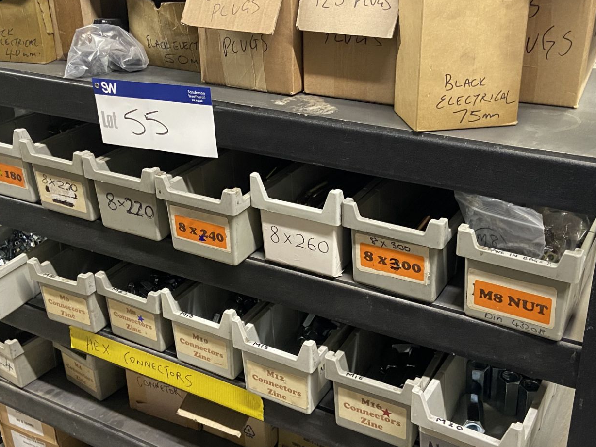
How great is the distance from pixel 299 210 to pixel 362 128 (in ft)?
0.57

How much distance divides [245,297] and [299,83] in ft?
2.04

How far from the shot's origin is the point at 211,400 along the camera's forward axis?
130 centimetres

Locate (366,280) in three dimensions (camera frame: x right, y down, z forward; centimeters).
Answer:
(10, 9, 102)

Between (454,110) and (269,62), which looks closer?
(454,110)

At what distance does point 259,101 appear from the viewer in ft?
3.35

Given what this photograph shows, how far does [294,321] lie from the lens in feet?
4.61

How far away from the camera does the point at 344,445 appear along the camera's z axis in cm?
116

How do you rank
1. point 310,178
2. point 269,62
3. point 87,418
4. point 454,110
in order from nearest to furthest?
point 454,110, point 269,62, point 310,178, point 87,418

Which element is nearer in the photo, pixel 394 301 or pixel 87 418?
pixel 394 301

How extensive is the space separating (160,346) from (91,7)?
2.16 feet

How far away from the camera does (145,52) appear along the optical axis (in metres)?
1.21

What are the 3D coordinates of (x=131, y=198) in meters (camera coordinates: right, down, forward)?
(-0.29, -0.05, 1.18)

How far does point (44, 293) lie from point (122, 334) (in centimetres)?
19

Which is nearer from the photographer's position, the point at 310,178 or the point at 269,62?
the point at 269,62

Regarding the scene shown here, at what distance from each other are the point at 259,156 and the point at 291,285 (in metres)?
0.41

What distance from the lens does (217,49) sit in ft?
3.48

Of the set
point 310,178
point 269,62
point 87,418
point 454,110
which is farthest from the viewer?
point 87,418

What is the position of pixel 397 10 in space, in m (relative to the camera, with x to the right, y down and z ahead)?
(0.13, -0.28, 0.87)

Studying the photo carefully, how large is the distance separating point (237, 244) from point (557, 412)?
66 centimetres

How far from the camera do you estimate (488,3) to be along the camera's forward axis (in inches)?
31.4

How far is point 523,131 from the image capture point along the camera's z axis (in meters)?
0.86

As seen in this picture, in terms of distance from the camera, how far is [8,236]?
5.64 ft
